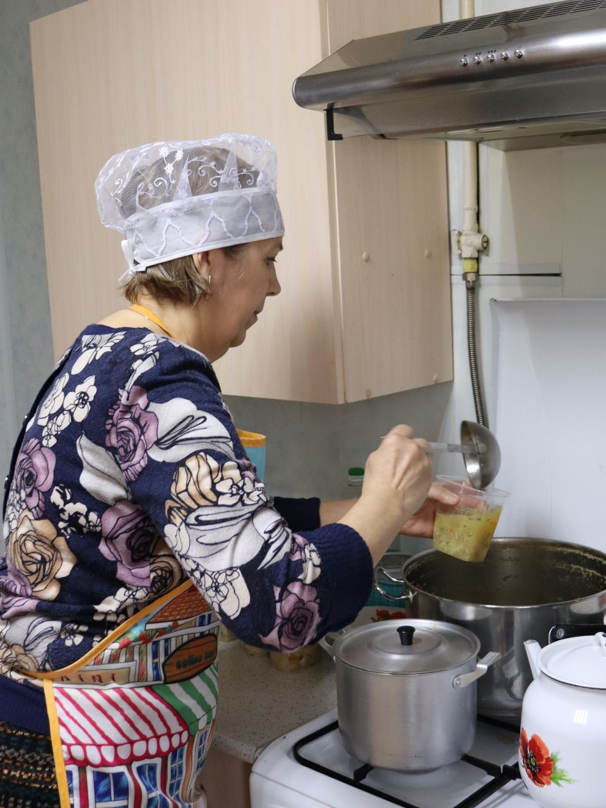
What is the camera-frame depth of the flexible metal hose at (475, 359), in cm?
164.9
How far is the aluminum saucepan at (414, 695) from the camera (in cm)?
114.3
